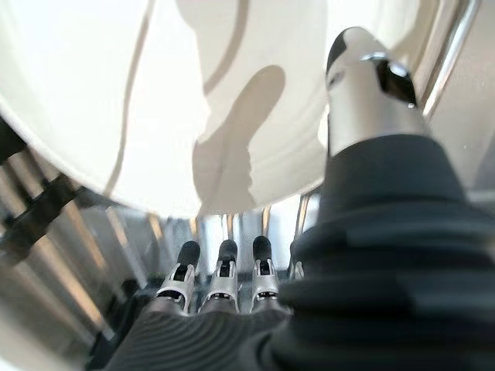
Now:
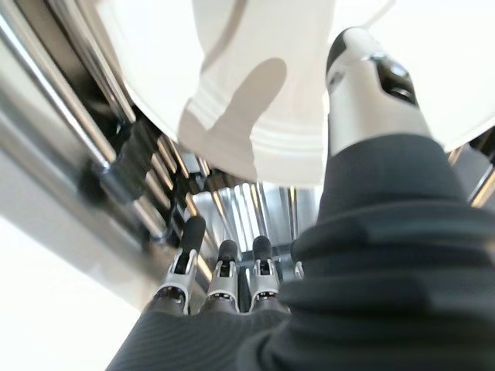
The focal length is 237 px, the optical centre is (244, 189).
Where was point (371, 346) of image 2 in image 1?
on the gripper
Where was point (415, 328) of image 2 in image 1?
on the gripper
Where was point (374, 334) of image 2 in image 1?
on the gripper
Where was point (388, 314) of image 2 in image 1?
on the gripper
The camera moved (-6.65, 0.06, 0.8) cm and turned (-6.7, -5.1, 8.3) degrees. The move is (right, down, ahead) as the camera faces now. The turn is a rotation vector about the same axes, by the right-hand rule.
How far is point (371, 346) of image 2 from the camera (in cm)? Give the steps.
Same point in image 1: it moves with the camera, so can't triangulate
Depth by eye ≈ 4.3 cm
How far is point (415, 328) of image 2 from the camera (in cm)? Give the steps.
Same point in image 1: it moves with the camera, so can't triangulate
Depth by eye ≈ 4.1 cm
